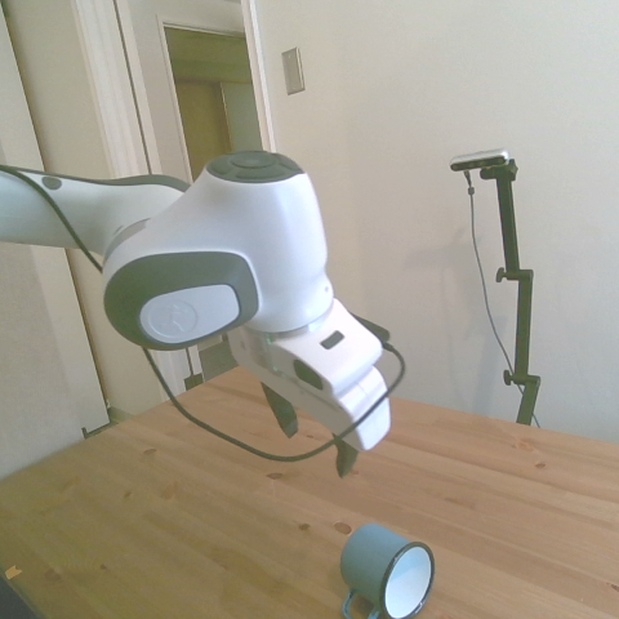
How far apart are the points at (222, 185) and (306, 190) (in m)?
0.061
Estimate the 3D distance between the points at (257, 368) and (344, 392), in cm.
14.6
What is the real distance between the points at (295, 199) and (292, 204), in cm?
0.5
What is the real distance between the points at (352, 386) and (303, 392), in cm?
7.5
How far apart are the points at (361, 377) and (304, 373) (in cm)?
4.9
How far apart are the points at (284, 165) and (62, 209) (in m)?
0.194
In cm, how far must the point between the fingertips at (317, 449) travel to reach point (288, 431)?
4.2
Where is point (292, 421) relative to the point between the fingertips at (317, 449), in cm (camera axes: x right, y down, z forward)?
-3.0, -3.0, 1.3
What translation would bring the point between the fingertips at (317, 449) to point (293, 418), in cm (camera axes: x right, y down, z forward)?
-2.9, -3.3, 1.3
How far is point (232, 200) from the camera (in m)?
0.353
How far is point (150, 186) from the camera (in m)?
0.443
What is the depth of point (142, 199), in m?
0.423
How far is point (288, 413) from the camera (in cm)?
58.5
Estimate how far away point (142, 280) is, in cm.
34.8
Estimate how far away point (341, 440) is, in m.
0.497
